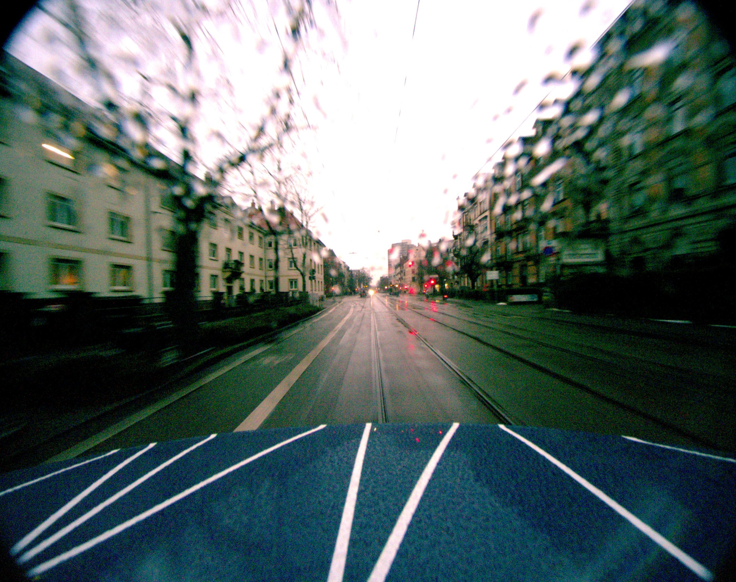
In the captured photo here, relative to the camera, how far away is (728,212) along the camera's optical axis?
12.4 m

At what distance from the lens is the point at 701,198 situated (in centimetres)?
1333

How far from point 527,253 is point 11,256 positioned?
121ft

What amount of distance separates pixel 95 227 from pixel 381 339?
662 inches

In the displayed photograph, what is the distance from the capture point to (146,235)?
17158 millimetres

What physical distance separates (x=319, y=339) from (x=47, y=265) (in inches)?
534

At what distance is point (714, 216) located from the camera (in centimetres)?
1292

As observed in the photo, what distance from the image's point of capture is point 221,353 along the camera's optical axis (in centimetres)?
716

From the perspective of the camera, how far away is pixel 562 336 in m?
8.83

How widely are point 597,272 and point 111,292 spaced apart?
26.2 m

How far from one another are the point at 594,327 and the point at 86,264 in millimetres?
24067

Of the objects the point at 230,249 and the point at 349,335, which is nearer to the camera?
the point at 349,335

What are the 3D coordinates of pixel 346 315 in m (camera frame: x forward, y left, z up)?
(18.07, 1.57, -1.48)

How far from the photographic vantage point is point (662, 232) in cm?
1524

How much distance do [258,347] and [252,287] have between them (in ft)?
86.6

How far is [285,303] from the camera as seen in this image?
85.4 ft

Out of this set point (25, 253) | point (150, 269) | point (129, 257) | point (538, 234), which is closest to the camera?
point (25, 253)

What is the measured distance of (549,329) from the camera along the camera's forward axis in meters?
10.5

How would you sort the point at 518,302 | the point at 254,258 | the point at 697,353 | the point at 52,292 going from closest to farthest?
the point at 697,353 < the point at 52,292 < the point at 518,302 < the point at 254,258

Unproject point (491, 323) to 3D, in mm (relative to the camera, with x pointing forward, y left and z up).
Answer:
(12335, -5835, -1392)

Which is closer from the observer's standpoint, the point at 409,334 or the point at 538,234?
the point at 409,334

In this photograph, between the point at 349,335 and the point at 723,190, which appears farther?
the point at 723,190

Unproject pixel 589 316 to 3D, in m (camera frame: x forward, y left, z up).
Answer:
(12.97, -11.03, -1.15)
